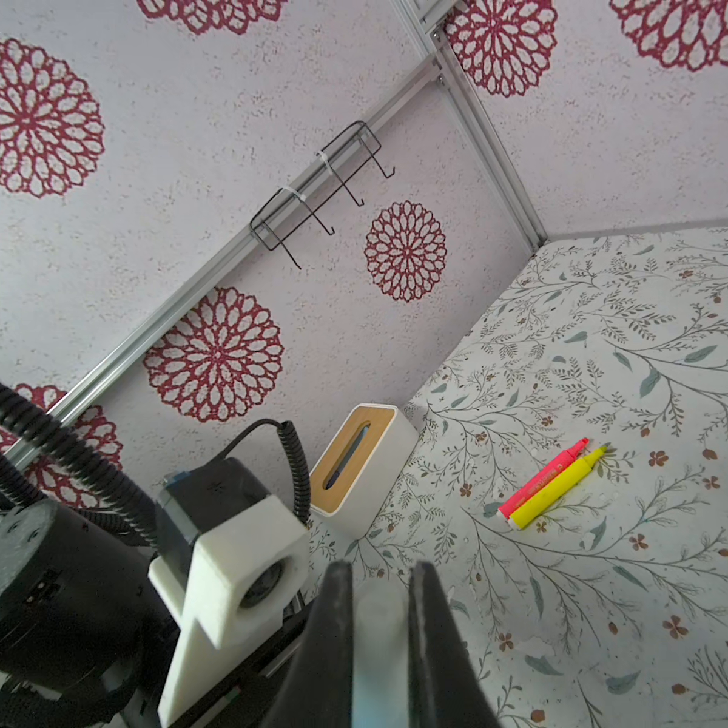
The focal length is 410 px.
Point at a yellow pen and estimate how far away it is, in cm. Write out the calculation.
Location: (574, 474)
Opposite edges: (514, 524), (605, 448)
Size in pixels = sqrt((605 - 514)^2 + (524 - 448)^2) = 119 px
Real size: about 11.8 cm
Distance from the camera = focal length * real size / size in pixels = 410 * 11.8 / 119 = 40.7 cm
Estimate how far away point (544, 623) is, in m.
0.349
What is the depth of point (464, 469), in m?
0.526
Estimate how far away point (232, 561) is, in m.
0.119
